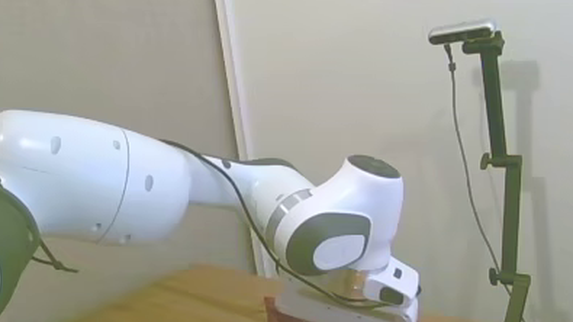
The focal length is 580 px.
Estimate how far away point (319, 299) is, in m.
0.790
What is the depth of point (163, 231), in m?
0.531
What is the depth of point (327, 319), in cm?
79.6
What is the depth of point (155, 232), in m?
0.524
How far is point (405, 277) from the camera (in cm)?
74.9
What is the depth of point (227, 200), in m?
0.704
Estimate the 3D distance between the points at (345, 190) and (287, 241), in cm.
9.0
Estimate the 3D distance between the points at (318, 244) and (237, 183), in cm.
13.4
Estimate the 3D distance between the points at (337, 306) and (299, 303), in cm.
5.4
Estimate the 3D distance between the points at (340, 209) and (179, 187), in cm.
20.6
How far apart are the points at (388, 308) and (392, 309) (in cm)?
0.6
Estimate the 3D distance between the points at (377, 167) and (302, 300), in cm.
23.1
